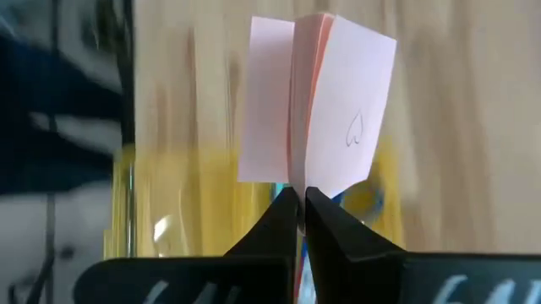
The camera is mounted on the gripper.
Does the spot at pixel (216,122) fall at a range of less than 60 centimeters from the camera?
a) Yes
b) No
a) Yes
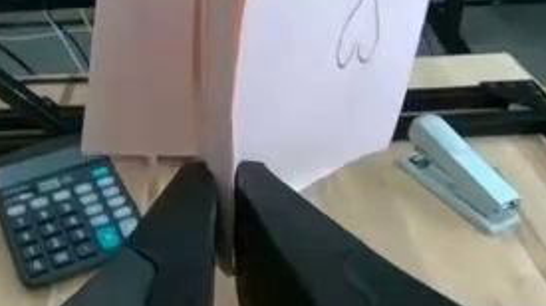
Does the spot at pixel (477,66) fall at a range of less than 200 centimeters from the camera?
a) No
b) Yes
b) Yes
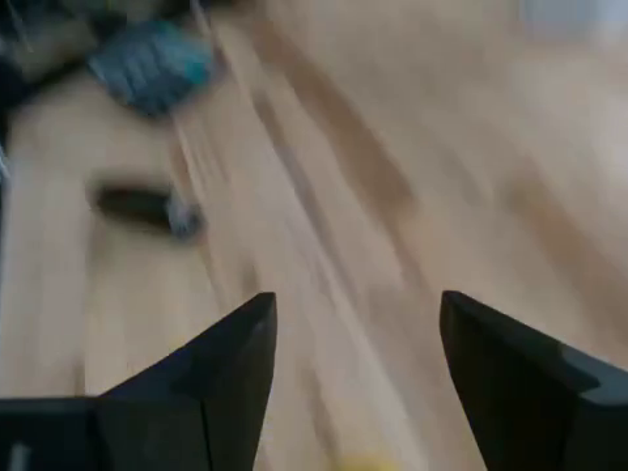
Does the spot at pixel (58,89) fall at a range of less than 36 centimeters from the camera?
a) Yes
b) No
b) No
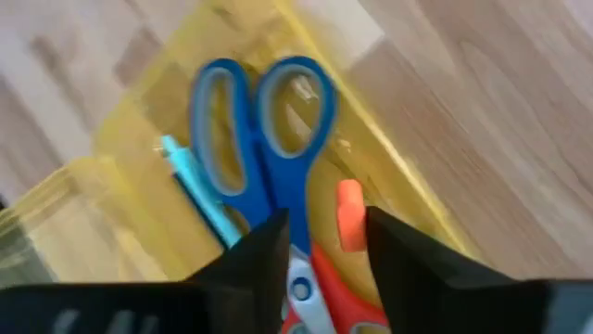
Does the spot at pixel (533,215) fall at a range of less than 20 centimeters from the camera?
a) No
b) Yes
b) Yes
